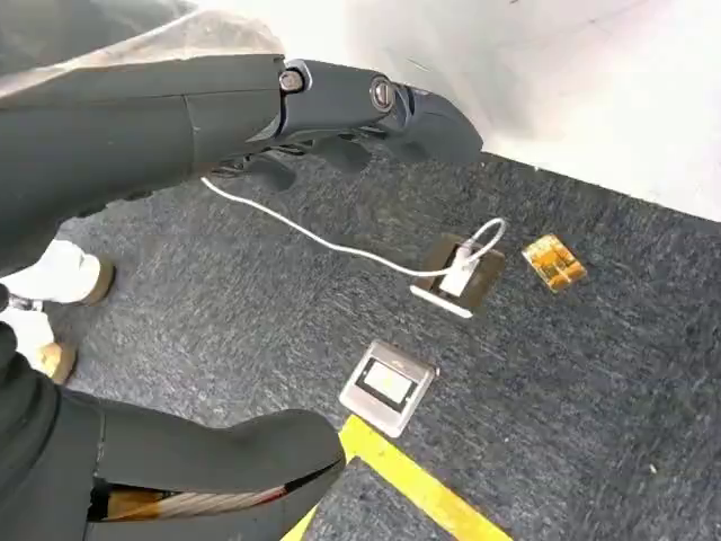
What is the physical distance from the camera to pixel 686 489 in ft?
1.591

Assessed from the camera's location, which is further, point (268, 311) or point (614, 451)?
point (268, 311)

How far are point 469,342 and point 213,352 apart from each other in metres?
0.420

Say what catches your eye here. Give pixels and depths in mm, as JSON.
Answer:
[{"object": "floor socket plate", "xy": [386, 388], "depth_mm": 654}]

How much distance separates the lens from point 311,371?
27.91 inches

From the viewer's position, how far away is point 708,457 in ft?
1.604

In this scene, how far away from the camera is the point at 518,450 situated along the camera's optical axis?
22.04 inches

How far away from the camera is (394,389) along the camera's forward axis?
64.9cm

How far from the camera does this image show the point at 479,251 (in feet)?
2.065

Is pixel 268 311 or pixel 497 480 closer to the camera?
pixel 497 480

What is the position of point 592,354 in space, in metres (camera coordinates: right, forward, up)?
(0.270, 0.572, -0.098)

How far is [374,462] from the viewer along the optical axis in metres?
0.622

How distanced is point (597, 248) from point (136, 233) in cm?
87.0

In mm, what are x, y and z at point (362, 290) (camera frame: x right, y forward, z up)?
(2, 733, -30)

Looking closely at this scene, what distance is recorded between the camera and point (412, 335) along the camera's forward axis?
26.46 inches

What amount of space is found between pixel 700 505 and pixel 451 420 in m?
0.257

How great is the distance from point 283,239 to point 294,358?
219 millimetres
